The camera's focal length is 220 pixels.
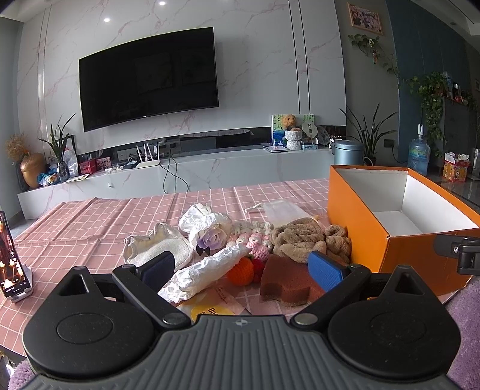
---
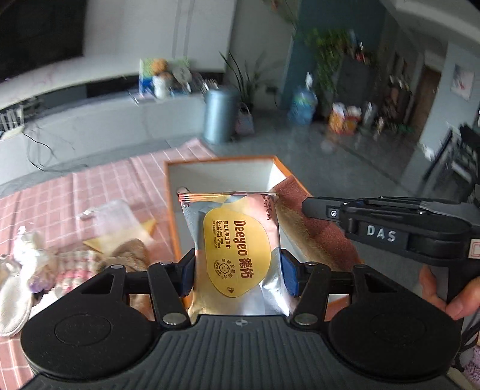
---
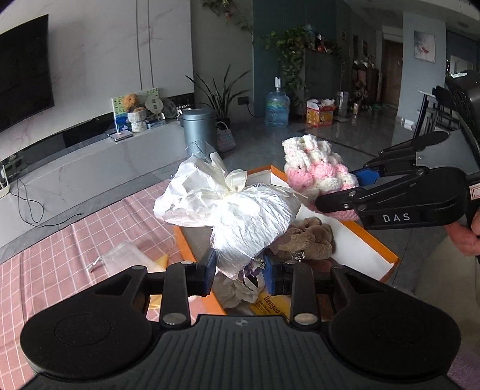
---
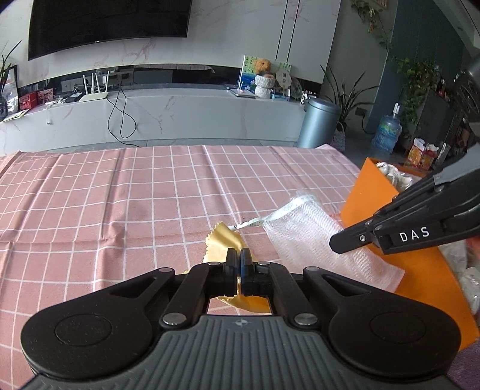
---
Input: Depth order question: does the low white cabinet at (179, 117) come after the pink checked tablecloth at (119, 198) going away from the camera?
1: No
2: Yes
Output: 2
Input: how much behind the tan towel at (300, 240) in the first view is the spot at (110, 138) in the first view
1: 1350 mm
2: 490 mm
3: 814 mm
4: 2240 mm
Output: 1
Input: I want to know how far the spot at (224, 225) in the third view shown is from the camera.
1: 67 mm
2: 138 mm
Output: 2
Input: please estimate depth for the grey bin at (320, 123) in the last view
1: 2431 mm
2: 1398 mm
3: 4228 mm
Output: 2
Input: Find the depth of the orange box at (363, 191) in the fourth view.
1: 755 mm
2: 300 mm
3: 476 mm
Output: 2
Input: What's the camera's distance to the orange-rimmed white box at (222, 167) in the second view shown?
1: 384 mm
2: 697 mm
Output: 1
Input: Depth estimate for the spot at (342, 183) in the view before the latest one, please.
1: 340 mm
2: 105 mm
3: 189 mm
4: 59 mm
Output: 3
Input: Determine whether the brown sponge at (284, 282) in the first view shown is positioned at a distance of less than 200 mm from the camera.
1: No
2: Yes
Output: 1
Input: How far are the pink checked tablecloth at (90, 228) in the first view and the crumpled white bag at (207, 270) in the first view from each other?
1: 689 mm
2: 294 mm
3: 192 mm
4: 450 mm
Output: 4
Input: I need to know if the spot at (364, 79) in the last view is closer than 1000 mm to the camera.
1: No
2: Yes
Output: 1
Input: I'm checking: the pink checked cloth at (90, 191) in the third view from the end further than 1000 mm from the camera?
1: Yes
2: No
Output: 2
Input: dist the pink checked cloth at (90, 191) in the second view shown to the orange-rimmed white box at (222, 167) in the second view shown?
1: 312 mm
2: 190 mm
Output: 1
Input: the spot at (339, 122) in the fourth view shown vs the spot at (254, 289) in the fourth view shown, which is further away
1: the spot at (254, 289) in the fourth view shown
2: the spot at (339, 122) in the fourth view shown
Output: 2
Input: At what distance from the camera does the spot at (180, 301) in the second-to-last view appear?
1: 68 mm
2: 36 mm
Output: 1
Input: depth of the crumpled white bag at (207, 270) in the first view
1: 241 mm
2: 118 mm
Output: 1
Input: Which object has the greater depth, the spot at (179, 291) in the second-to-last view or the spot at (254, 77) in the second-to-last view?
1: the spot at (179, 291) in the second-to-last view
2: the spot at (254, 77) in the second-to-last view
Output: 2
